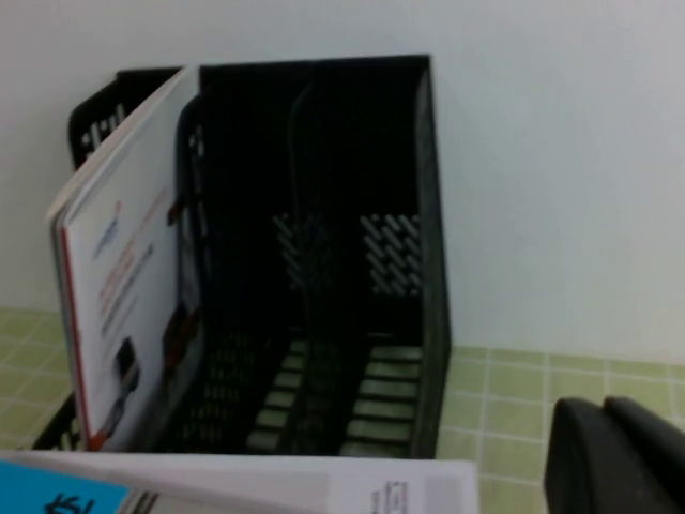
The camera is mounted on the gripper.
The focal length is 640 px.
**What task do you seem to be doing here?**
Placing books or magazines in a rack

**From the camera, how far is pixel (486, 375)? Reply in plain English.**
Looks like 56.2 centimetres.

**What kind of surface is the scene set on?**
A green surface with a pale grid

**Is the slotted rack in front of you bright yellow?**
No, the slotted rack is black.

